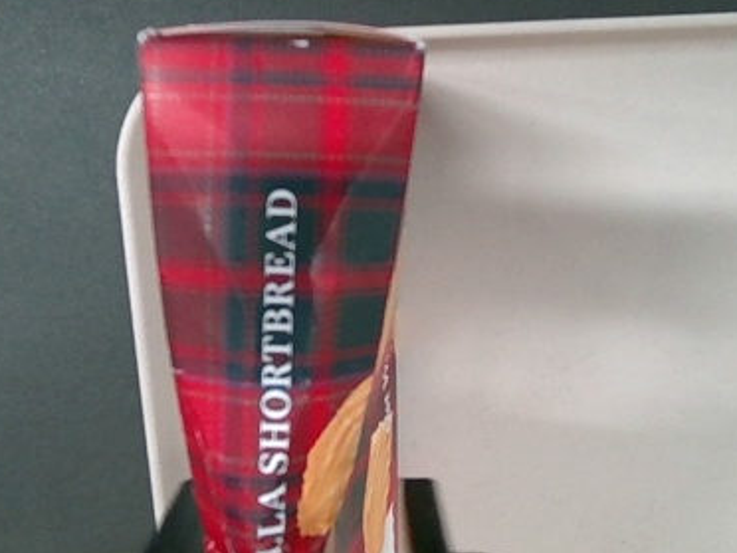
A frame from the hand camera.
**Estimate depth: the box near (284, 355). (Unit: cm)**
Around 10.4 centimeters.

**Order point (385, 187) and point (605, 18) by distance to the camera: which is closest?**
Point (385, 187).

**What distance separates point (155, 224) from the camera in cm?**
Around 10.8 centimeters.

